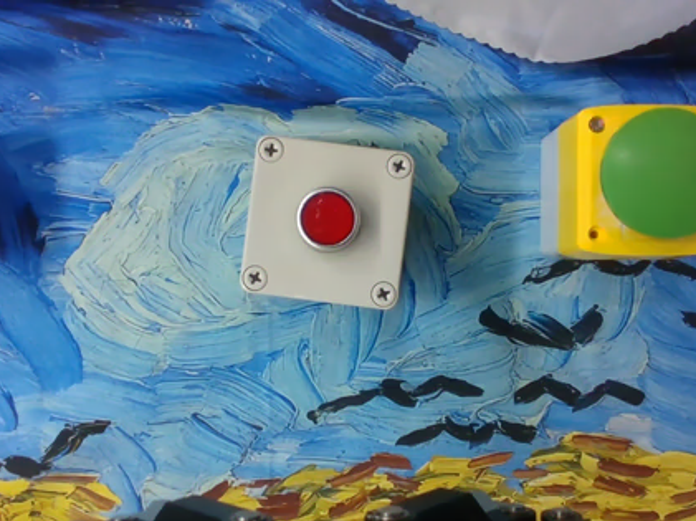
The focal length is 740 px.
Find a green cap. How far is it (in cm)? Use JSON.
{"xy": [667, 172], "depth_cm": 34.3}
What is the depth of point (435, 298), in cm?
42.6
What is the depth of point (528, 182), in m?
0.43
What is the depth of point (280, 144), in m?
0.34
